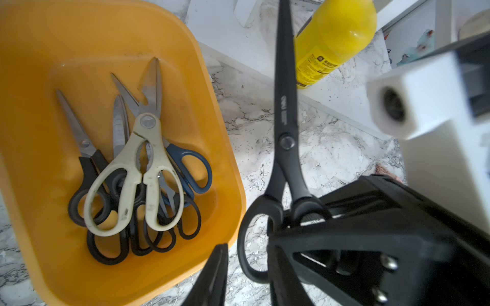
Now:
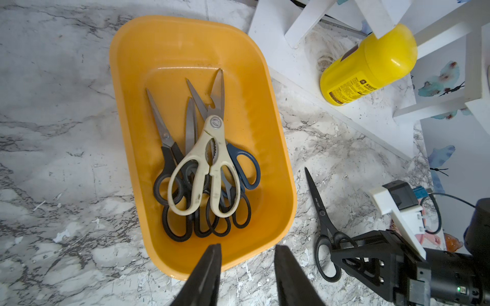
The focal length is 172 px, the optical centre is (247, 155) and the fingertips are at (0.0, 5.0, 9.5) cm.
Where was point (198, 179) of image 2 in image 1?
[125, 191]
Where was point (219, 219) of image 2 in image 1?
[162, 232]
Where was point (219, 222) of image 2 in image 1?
[163, 235]
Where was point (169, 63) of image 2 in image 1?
[86, 55]
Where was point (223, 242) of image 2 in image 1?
[165, 258]
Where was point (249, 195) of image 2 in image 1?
[199, 200]
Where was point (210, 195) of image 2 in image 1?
[145, 207]
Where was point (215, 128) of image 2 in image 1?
[148, 128]
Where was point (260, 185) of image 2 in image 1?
[213, 187]
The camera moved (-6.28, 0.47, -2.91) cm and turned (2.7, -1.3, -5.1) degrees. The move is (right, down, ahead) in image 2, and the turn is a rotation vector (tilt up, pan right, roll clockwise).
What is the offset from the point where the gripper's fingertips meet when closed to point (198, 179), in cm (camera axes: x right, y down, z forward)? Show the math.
Match in image 1: (125, 191)
Lens distortion: small
Corrected for the turn = (125, 191) rotated by (-2.7, 1.3, 5.1) degrees = (127, 188)
Disparity in x = 127 − 198 = -71 px
Pixels from centre = 127 − 247 = -120 px
Depth = (focal length × move right − pixels from centre × move ahead) ÷ disparity = (172 × (-6.28) − (-120) × (-2.91)) ÷ (-71) = (-1080.16 − 349.2) ÷ (-71) = -1429.36 ÷ (-71) = 20.1 cm
Right of the camera ≈ -5.8 cm
Down from the camera ≈ 2.6 cm
From the fingertips = (right, down, depth) − fingertips = (-5.8, 2.6, 20.1) − (0.0, 5.0, 9.5) = (-5.8, -2.4, 10.6) cm
Between the fingers? no
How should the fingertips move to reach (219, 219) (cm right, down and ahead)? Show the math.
Match in image 1: (162, 232)
Lens distortion: small
Corrected for the turn = (162, 232) rotated by (-2.7, 1.3, 5.1) degrees = (158, 233)
Disparity in x = 158 − 219 = -61 px
Pixels from centre = 158 − 247 = -89 px
Depth = (focal length × move right − pixels from centre × move ahead) ÷ disparity = (172 × (-6.28) − (-89) × (-2.91)) ÷ (-61) = (-1080.16 − 258.99) ÷ (-61) = -1339.15 ÷ (-61) = 22.0 cm
Right of the camera ≈ -3.6 cm
Down from the camera ≈ 7.6 cm
From the fingertips = (right, down, depth) − fingertips = (-3.6, 7.6, 22.0) − (0.0, 5.0, 9.5) = (-3.6, 2.6, 12.5) cm
Between the fingers? no
